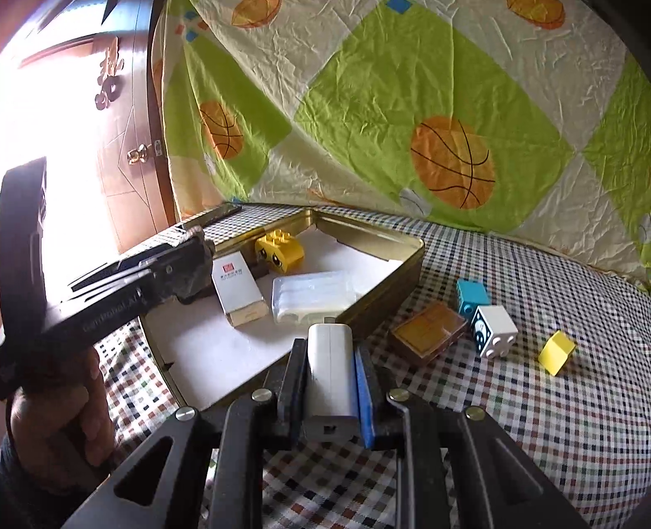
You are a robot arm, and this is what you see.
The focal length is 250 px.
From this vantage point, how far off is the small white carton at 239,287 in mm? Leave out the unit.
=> 240
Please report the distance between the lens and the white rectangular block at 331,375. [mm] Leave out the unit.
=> 90
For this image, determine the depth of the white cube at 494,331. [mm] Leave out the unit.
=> 177
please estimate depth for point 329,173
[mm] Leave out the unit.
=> 504
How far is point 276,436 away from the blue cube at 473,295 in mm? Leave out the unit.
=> 231
